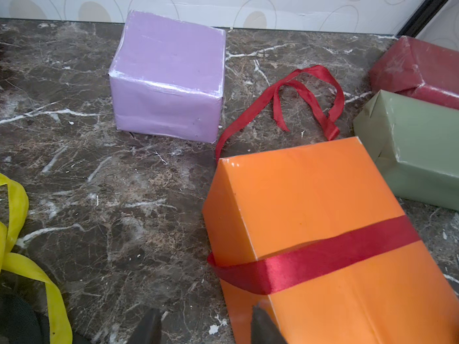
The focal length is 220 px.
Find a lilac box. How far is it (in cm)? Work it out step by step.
Pixel: (167, 66)
Edges: (109, 67), (223, 84)
Size in pixels = √((223 - 109)² + (84 - 67)²) = 115 px
Real size ≈ 12.8 cm
Depth = focal length × real size / size in pixels = 220 × 12.8 / 115 = 24.5 cm
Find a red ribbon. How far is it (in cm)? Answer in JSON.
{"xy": [263, 276], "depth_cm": 13.9}
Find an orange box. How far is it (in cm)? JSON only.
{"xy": [379, 330], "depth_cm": 13.5}
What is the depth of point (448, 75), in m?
0.348
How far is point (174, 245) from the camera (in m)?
0.250
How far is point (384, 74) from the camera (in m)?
0.394
